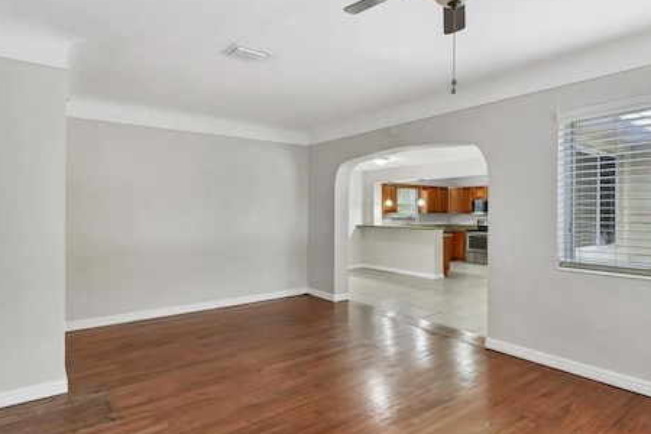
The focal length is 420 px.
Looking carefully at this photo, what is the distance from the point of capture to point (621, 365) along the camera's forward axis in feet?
9.57

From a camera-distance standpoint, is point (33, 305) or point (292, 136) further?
point (292, 136)

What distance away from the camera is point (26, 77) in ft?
10.00

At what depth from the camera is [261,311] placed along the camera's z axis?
5416 millimetres

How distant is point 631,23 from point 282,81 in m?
2.79

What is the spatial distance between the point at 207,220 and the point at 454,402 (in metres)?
3.86

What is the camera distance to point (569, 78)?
317cm

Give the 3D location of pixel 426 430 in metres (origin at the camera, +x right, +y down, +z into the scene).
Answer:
(0.61, 1.27, 2.48)

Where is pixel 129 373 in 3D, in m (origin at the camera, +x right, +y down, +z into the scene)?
(-1.55, 1.25, 3.54)

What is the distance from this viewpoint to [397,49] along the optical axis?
3.10 metres

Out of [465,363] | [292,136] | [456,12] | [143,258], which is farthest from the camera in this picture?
[292,136]

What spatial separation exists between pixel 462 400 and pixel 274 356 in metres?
1.70

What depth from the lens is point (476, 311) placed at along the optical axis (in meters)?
5.18

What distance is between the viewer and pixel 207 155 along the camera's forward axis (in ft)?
18.2

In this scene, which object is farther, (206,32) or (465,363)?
(465,363)

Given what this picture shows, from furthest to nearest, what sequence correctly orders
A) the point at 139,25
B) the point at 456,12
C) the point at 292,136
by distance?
1. the point at 292,136
2. the point at 139,25
3. the point at 456,12

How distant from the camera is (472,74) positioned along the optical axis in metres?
3.56

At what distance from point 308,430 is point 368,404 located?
483mm

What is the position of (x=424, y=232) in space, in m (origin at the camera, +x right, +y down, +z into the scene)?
(1.90, 0.29, 7.76)

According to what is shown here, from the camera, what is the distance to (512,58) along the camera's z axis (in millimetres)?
3163

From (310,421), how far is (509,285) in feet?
7.06

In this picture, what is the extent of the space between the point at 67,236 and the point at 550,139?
16.1 feet

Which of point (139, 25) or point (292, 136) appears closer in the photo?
point (139, 25)
